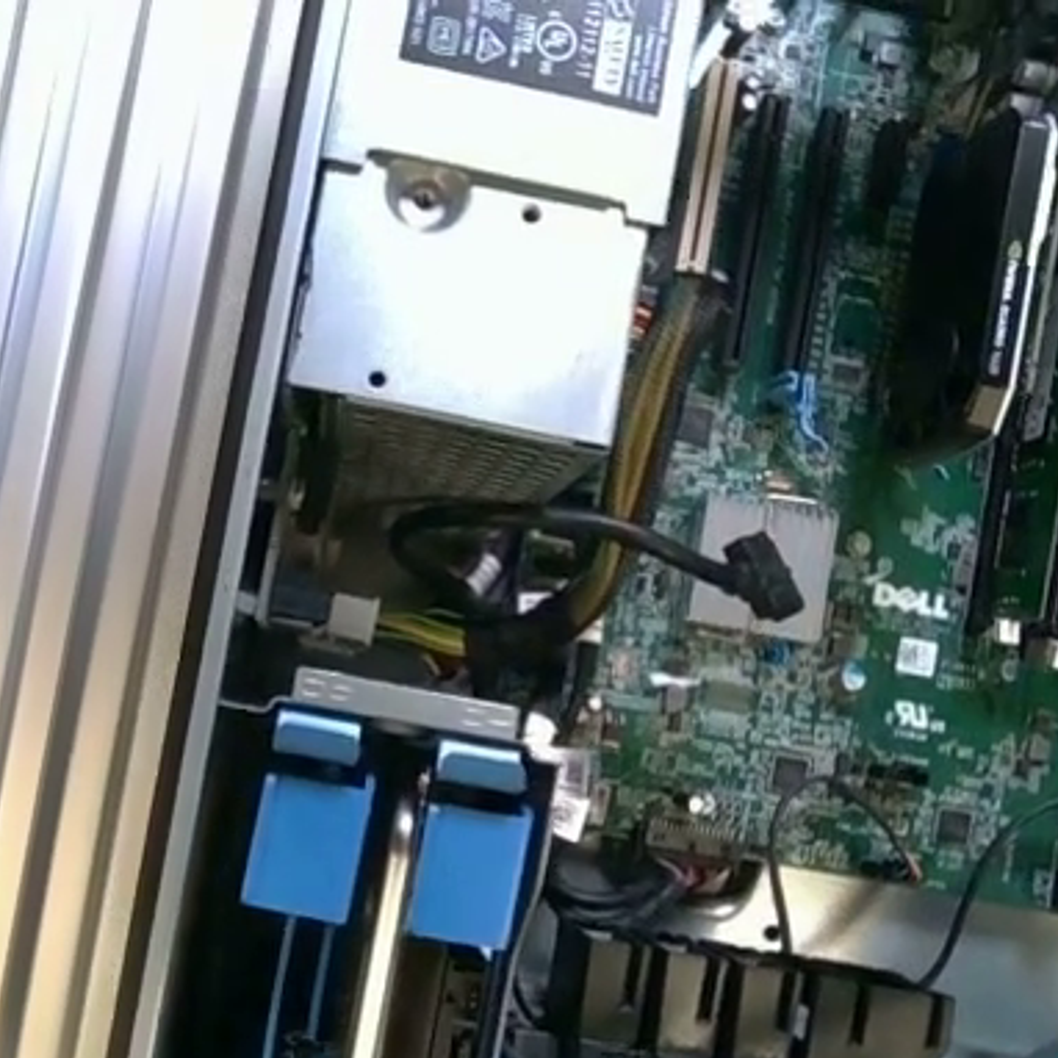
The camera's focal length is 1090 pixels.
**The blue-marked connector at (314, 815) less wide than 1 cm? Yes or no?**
No.

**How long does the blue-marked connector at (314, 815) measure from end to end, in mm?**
39 mm.

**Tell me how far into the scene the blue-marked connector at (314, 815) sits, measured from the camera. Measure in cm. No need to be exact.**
21 cm.

